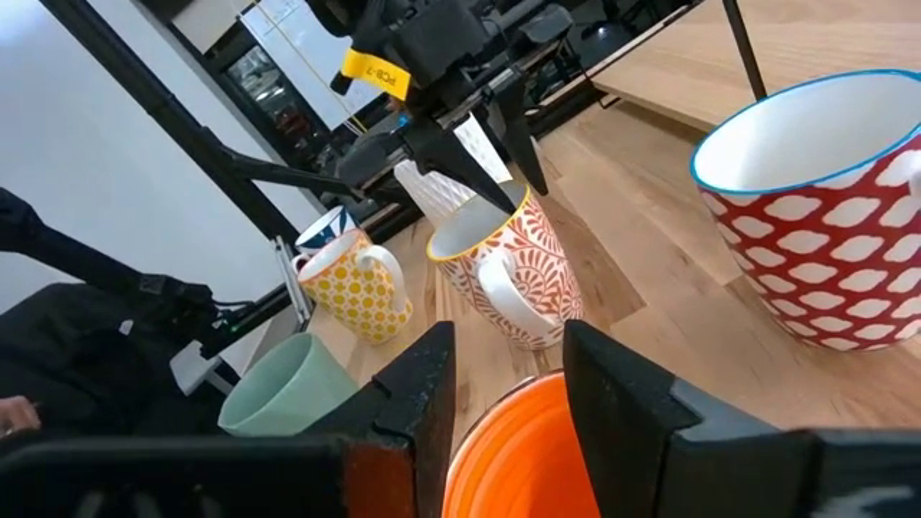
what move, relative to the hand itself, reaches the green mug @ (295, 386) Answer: left by 13.0 cm, then down by 13.6 cm, then forward by 17.2 cm
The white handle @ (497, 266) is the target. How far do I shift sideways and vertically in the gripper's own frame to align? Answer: right by 0.6 cm, then down by 4.8 cm
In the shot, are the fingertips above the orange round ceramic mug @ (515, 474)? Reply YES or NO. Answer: YES
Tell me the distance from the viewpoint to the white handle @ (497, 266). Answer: 28.7 cm
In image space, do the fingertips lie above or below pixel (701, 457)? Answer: above
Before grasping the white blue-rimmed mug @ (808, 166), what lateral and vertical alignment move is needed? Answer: right by 15.1 cm, then up by 2.0 cm
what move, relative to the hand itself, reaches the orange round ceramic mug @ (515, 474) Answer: right by 0.7 cm, then down by 8.4 cm, then forward by 4.3 cm
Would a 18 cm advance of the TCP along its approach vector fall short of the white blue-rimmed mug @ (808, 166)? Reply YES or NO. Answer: NO
